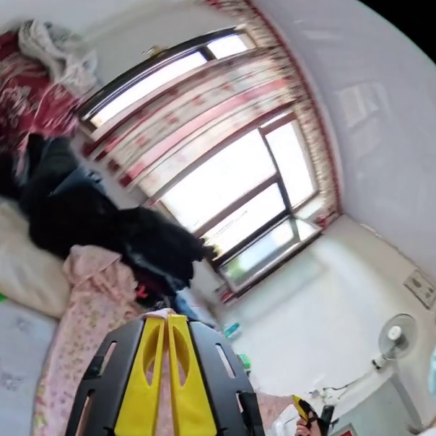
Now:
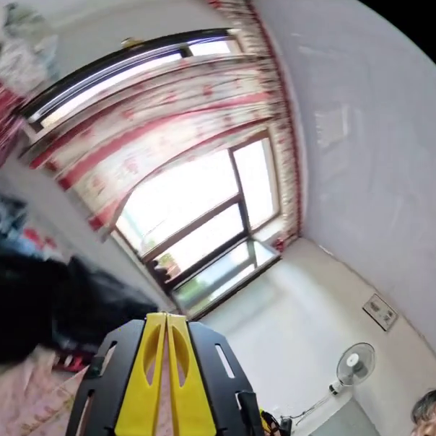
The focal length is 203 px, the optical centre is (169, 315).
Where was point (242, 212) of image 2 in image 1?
[282, 191]
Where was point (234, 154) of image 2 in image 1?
[266, 137]
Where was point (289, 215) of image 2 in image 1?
[327, 192]
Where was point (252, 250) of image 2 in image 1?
[295, 228]
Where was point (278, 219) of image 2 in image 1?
[318, 197]
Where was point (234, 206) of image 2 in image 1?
[274, 186]
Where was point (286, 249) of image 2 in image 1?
[328, 226]
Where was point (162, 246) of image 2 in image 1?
[208, 224]
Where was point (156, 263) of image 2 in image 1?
[204, 240]
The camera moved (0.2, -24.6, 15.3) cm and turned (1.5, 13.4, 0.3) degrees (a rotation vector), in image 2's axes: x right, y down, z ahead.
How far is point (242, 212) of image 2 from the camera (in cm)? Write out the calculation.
In image 1: (282, 191)
Lens distortion: too large to triangulate
Depth ≈ 213.1 cm
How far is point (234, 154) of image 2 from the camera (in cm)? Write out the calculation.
In image 1: (266, 137)
Lens distortion: too large to triangulate
Depth ≈ 157.6 cm
